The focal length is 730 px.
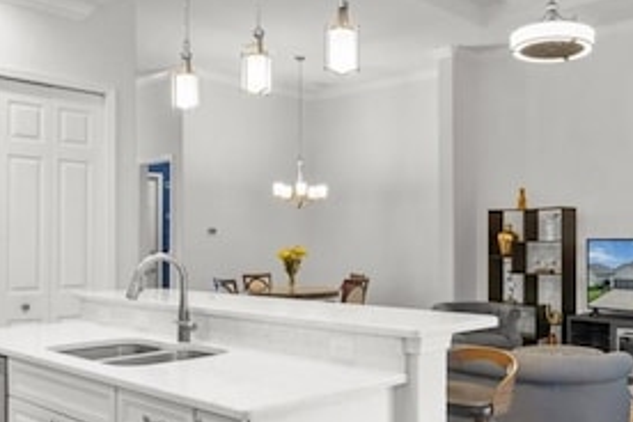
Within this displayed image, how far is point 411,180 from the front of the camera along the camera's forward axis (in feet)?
28.6

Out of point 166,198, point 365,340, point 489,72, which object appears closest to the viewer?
point 365,340

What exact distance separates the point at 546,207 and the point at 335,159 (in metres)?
3.46

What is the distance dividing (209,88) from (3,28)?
4.12 metres

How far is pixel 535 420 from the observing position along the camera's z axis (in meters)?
3.78

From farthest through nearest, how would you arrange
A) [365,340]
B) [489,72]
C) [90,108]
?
1. [489,72]
2. [90,108]
3. [365,340]

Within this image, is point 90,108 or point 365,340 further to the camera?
point 90,108

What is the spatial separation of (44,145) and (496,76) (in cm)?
433

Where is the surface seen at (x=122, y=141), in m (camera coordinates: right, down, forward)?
(-1.38, -0.50, 5.63)

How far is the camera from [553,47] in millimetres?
4250

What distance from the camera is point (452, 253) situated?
716 centimetres

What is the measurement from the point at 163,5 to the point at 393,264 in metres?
3.94

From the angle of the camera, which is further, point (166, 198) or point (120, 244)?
point (166, 198)

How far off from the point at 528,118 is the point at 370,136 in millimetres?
2564

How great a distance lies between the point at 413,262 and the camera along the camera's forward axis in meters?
8.60

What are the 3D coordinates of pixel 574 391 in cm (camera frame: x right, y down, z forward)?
(138, 96, 369)

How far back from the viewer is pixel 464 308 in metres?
6.22

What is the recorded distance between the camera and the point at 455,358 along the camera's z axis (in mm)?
3167

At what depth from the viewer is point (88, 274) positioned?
5.40m

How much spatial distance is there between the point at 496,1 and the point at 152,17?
3.15m

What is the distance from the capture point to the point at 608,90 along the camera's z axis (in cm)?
646

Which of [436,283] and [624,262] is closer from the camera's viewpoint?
[624,262]

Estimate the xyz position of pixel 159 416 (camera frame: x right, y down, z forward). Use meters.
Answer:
(-0.44, 0.60, 2.15)
